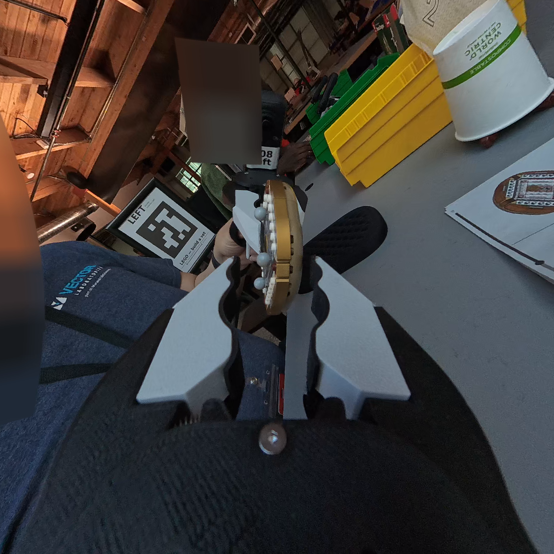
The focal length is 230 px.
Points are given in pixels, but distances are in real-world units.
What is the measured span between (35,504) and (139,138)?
19.821ft

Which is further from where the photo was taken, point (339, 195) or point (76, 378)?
point (339, 195)

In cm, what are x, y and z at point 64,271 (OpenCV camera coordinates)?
(-32.5, -0.9, 35.5)

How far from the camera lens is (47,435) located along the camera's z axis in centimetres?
21.3

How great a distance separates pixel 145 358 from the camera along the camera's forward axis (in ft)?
0.237

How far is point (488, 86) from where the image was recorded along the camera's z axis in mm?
256

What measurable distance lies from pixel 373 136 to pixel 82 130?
255.88 inches

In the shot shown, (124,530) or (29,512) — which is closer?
(124,530)

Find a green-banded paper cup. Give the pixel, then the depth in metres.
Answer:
[491,75], 0.249 metres

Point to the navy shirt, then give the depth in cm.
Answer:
(81, 278), 35.0 cm

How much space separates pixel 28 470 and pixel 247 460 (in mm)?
283

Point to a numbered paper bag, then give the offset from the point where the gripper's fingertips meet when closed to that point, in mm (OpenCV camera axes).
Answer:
(425, 18), offset (254, -427, 242)

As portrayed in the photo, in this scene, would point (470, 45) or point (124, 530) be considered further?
point (470, 45)

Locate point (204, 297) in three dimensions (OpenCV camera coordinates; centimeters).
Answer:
(-3.1, 0.9, 9.8)

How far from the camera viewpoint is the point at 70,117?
4258mm

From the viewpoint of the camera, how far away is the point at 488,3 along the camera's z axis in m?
0.238

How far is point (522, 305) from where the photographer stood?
175 mm

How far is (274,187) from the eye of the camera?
15.5 cm

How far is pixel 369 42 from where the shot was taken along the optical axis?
133.4 cm

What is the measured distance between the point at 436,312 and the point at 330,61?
6.429m
